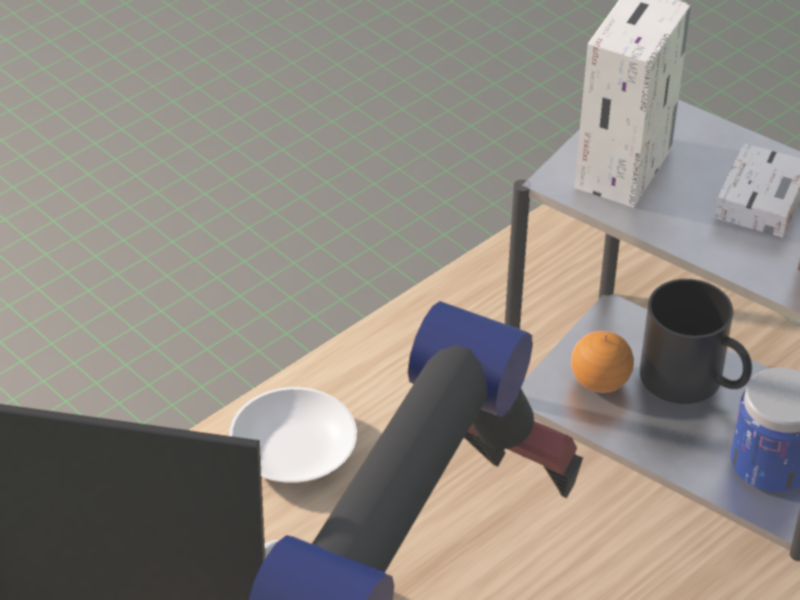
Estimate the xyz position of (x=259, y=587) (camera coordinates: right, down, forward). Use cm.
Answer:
(-9.8, 20.1, 148.3)

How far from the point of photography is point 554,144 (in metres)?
3.482

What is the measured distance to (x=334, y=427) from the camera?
2171 mm

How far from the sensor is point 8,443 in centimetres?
159.3

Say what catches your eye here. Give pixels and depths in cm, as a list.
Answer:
- bowl [297,433]: 217.3 cm
- mug [687,357]: 215.2 cm

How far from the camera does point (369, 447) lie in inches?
85.28

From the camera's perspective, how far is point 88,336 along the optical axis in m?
3.149

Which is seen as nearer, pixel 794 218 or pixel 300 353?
pixel 794 218

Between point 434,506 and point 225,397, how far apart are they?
0.997 meters

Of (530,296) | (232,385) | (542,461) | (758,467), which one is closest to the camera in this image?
(542,461)

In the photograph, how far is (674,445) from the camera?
7.082 ft

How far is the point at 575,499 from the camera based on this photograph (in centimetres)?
212.0

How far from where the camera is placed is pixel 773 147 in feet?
6.705

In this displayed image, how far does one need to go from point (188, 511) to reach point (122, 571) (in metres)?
0.104

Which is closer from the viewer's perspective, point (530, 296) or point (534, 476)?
point (534, 476)

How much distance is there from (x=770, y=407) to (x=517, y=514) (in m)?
0.271

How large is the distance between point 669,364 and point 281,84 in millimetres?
1558

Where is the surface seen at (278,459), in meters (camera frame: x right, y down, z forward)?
(-0.123, 0.162, 2.147)
